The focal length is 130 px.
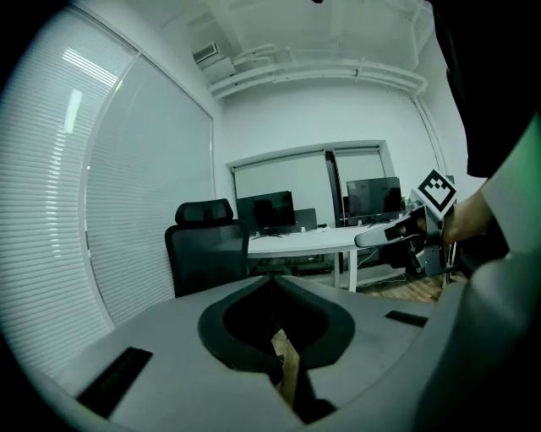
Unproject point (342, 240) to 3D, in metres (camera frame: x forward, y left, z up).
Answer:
(0.869, -0.534, -0.197)

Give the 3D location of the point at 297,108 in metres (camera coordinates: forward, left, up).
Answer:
(1.547, -0.399, 1.550)

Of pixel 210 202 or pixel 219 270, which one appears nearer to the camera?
pixel 219 270

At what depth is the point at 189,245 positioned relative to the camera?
2.307 ft

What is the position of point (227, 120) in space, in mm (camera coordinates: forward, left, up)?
(1771, 704, 1539)

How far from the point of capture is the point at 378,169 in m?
1.490

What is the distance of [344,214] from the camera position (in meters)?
1.589

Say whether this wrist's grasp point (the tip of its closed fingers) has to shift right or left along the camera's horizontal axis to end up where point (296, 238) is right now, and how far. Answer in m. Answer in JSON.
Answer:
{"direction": "right", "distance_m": 0.234}

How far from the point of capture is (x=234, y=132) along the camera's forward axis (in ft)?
5.679

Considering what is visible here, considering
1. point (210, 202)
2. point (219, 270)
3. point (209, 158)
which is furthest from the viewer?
point (209, 158)

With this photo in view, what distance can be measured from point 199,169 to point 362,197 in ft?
5.672

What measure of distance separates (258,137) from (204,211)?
4.579ft

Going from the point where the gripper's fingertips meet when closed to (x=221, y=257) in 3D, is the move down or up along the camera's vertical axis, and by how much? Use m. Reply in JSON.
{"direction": "down", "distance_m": 0.215}

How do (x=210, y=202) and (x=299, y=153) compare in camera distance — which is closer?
(x=210, y=202)

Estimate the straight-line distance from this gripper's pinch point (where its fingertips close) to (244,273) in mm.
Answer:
707

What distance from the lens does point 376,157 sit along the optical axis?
4.890 ft

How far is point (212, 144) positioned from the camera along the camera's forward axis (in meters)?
1.470

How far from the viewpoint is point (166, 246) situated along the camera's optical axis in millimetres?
660

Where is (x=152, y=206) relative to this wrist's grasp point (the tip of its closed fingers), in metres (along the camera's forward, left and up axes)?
(0.578, 0.810, 0.104)

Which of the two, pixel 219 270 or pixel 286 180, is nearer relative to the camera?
pixel 219 270

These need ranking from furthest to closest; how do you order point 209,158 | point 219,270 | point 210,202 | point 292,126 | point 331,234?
1. point 292,126
2. point 209,158
3. point 331,234
4. point 210,202
5. point 219,270

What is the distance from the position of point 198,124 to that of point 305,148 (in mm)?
1371

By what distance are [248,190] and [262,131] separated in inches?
34.73

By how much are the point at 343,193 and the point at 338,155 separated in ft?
1.827

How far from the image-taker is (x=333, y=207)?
160.6 cm

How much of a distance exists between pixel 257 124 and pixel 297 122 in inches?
22.73

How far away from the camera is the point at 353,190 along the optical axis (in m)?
1.166
